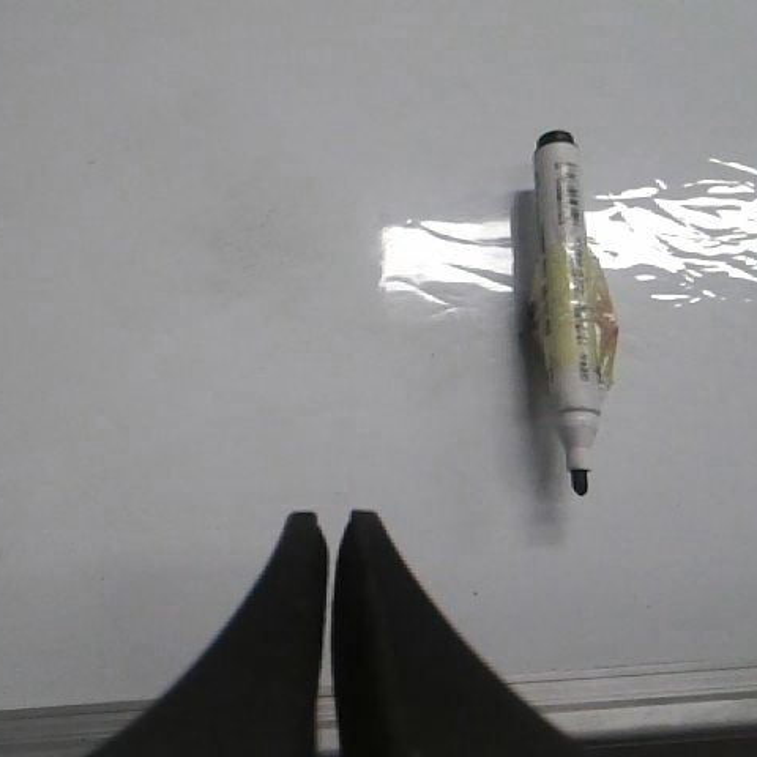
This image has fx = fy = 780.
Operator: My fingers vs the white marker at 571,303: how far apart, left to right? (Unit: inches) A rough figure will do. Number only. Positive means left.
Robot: -3
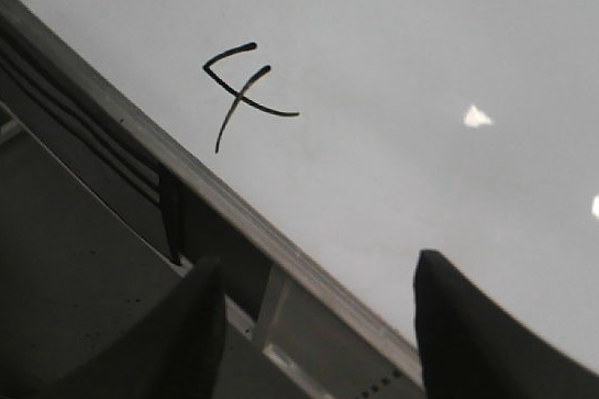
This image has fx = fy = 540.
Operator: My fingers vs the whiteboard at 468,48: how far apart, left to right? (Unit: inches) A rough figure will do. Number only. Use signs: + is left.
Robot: -3
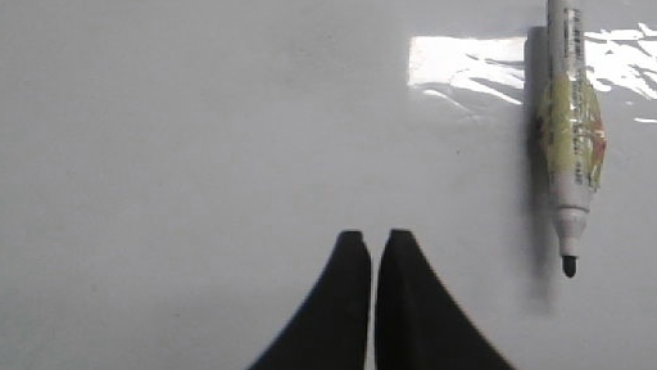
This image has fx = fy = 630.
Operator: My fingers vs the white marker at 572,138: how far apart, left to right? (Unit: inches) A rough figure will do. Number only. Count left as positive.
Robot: -3
